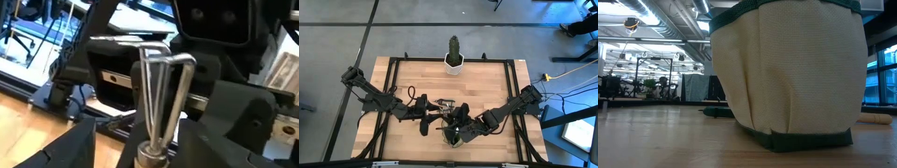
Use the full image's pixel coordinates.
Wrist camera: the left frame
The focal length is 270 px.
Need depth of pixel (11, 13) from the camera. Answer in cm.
Approx. 215.7 centimeters.

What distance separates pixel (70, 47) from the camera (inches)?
Approx. 22.3 inches.

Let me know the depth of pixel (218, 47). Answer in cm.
Approx. 17.3 centimeters.

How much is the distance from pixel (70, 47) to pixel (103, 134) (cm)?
Approx. 23.3 centimeters.

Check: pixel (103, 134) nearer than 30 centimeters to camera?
No.

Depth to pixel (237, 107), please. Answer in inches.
Approx. 5.6 inches.

